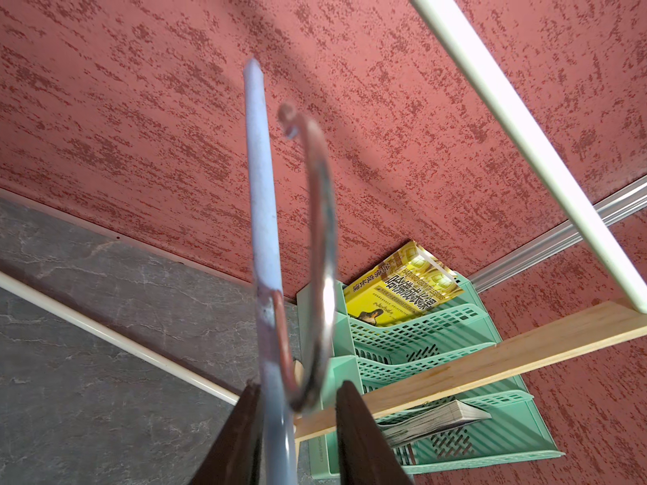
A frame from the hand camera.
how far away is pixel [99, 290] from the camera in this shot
35.5 centimeters.
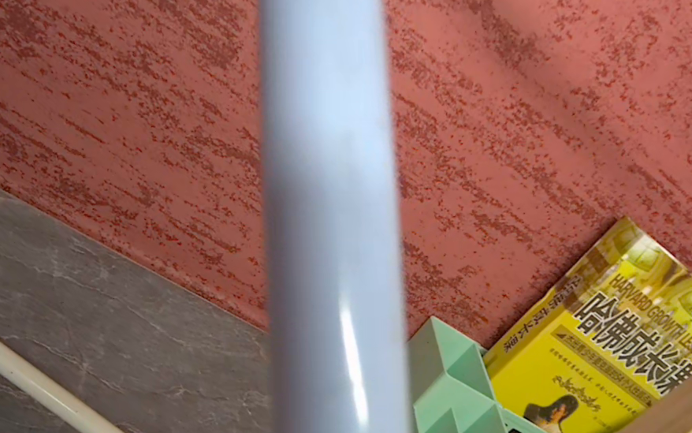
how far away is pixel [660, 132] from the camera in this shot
46.2 centimeters.
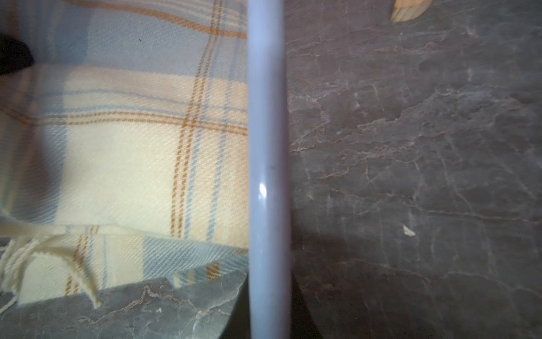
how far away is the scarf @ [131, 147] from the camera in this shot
8.2 centimeters.
